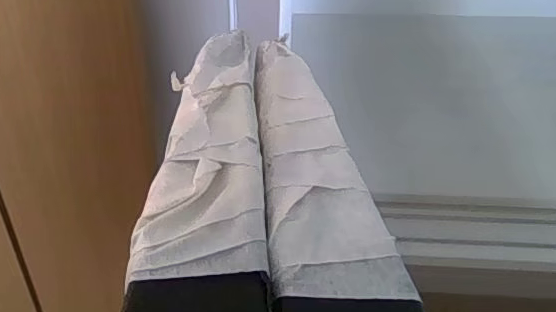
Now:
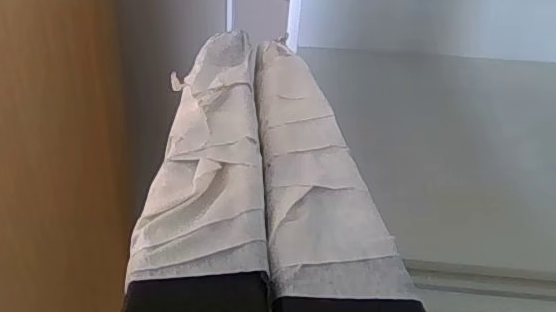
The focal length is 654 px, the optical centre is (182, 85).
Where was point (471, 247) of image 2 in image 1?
[465, 180]
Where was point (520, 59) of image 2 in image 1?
[510, 14]
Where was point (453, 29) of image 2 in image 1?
out of view
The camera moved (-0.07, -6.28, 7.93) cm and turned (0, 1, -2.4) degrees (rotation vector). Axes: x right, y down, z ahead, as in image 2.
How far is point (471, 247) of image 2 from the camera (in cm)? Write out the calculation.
Match in image 1: (465, 180)
Lens distortion: small
Corrected for the turn = (465, 180) rotated by (0, -1, 2.4) degrees = (447, 191)
Shift in y = 191 - 247 = -56 px
Pixels from centre = 191 - 85 = 106 px
Depth = (focal length * move down - pixels from centre * move ahead) / shift = (654 * (-6.28) - 106 * 7.93) / (-56) = (-4107.12 - 840.58) / (-56) = -4947.7 / (-56) = 88.4 cm
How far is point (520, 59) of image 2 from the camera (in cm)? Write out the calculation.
Match in image 1: (510, 14)
Lens distortion: small
Corrected for the turn = (510, 14) rotated by (0, -1, 2.4) degrees = (498, 28)
Shift in y = 28 - 59 = -31 px
Pixels from centre = 28 - 85 = -57 px
Depth = (focal length * move down - pixels from centre * move ahead) / shift = (654 * (-6.28) - (-57) * 7.93) / (-31) = (-4107.12 - (-452.01)) / (-31) = -3655.11 / (-31) = 117.9 cm
